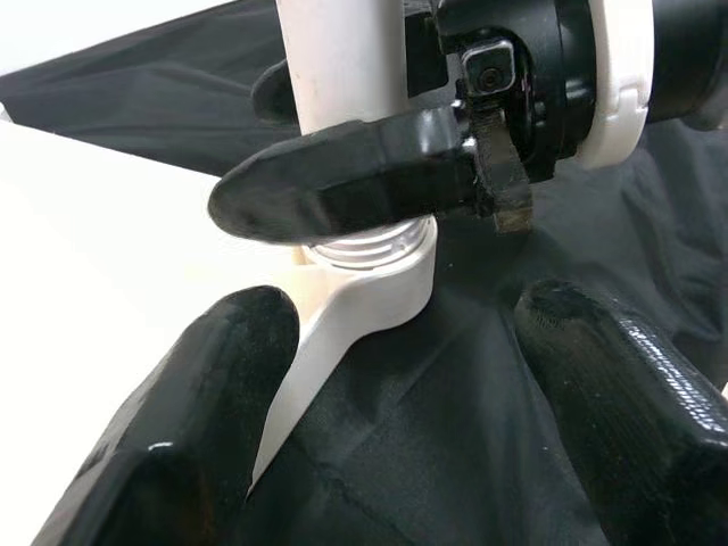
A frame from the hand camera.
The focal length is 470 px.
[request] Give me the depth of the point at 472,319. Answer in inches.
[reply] 7.2 inches
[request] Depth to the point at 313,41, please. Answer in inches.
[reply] 4.4 inches
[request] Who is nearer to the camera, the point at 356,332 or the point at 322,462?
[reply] the point at 322,462
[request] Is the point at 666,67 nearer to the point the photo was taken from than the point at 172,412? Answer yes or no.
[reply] no
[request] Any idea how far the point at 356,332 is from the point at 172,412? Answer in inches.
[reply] 4.5 inches
